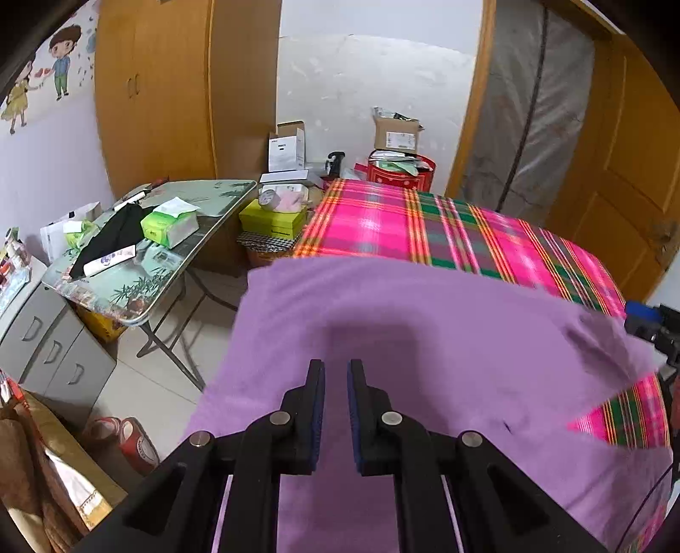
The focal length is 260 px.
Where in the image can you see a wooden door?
(625, 170)

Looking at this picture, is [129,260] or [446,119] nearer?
[129,260]

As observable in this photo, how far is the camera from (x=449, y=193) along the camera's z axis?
1.22 metres

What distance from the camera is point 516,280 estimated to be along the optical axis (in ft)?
1.05

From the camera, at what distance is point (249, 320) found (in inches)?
8.96

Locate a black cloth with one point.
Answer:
[115,234]

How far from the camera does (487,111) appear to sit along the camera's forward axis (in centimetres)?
101.2

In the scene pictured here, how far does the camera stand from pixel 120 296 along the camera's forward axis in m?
0.39

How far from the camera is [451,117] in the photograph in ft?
3.07

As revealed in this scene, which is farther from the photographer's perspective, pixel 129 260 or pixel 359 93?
pixel 359 93

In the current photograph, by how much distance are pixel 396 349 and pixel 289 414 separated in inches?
6.00

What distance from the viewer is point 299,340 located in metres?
0.21

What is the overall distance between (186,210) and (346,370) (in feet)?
1.75

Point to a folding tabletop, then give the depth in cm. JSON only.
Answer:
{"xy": [162, 251], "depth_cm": 49.1}

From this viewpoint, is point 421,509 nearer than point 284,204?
Yes

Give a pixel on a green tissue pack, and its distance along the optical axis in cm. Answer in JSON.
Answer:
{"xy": [170, 221], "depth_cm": 47.2}

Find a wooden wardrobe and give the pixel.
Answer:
(170, 85)

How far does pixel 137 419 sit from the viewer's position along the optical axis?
0.71 m

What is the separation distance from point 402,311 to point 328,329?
74 mm

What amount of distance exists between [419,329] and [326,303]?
0.294 feet

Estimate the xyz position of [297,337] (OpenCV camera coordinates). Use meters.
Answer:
(-0.034, 0.033, 0.215)

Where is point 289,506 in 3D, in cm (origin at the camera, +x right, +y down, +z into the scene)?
(-3.2, 13.6, 12.8)
